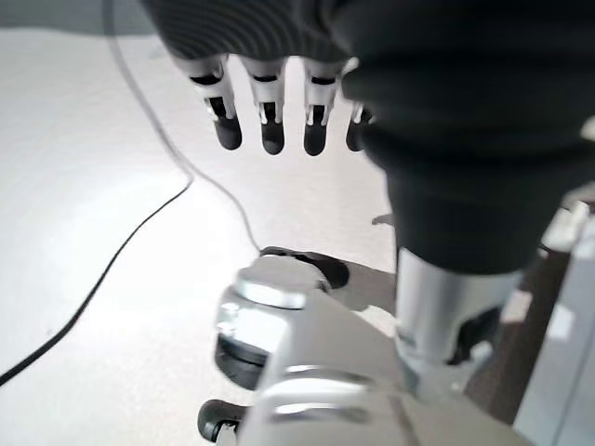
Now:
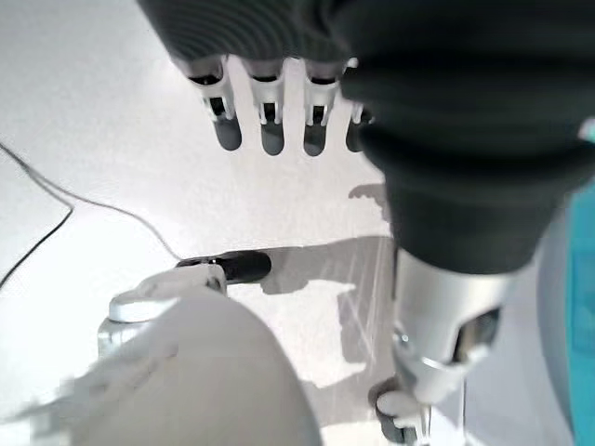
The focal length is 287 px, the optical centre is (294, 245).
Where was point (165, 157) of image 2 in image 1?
hidden
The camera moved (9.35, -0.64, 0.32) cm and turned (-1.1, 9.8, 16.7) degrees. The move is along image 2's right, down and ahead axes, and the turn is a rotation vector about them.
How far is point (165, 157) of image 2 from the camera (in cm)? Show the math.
In image 1: hidden, so can't triangulate
Estimated depth ~ 61.9 cm
